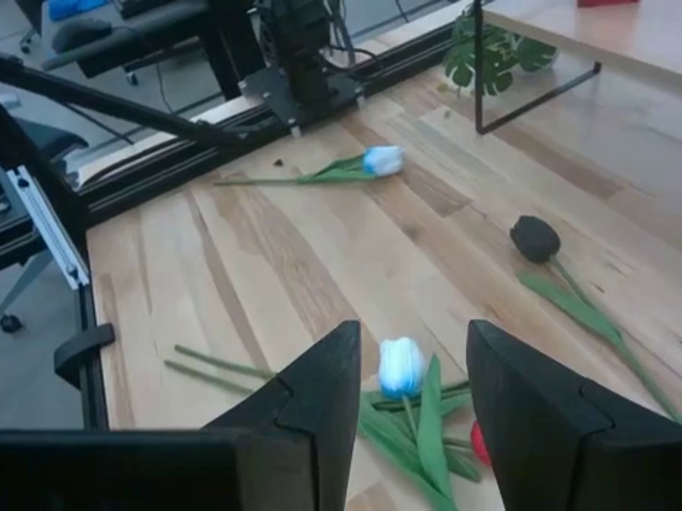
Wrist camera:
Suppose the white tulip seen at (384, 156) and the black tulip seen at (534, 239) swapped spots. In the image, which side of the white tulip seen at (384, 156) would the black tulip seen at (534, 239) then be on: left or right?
left
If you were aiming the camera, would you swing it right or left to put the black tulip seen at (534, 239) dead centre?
right
